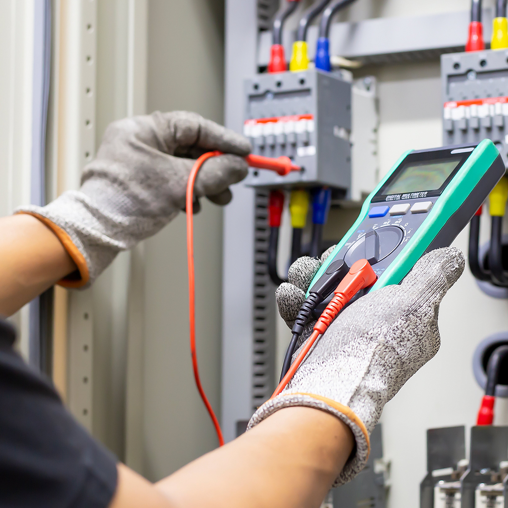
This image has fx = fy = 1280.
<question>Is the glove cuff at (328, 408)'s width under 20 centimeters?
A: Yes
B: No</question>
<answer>A</answer>
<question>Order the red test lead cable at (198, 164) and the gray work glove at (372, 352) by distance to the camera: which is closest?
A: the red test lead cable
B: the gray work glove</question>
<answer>B</answer>
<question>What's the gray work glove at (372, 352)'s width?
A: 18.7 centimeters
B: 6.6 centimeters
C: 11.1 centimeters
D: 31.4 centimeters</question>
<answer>C</answer>
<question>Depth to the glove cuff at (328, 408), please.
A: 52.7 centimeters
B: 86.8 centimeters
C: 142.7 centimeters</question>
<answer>B</answer>
